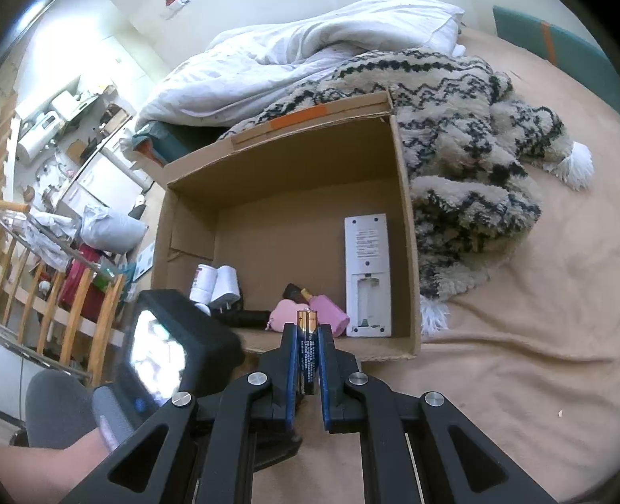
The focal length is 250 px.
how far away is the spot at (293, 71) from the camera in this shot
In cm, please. About 49.8 cm.
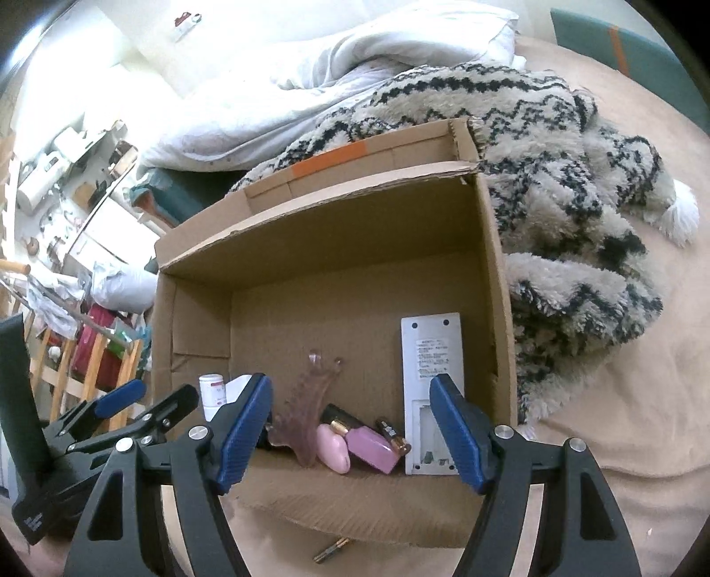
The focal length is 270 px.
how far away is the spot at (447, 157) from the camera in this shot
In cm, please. About 25.0 cm.
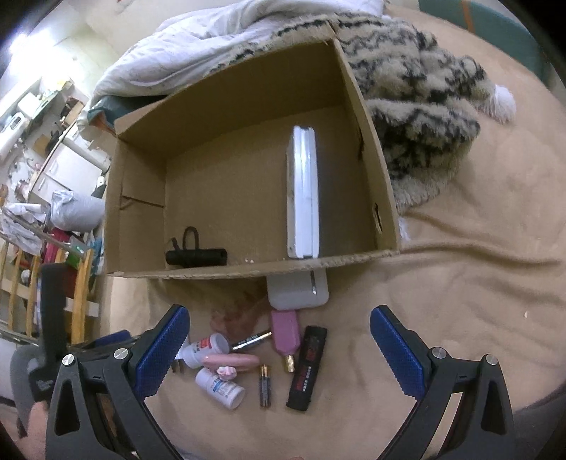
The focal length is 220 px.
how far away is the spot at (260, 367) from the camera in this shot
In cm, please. About 18.4 cm.
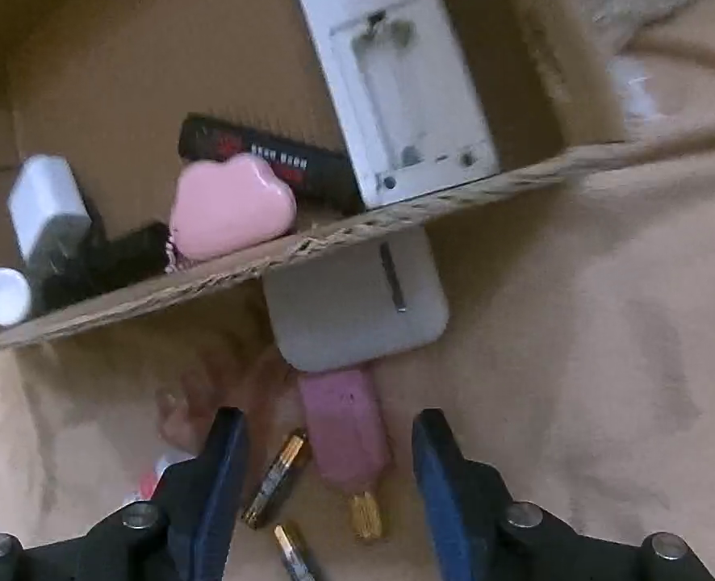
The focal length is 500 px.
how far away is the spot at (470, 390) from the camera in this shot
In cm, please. About 14.9 cm.
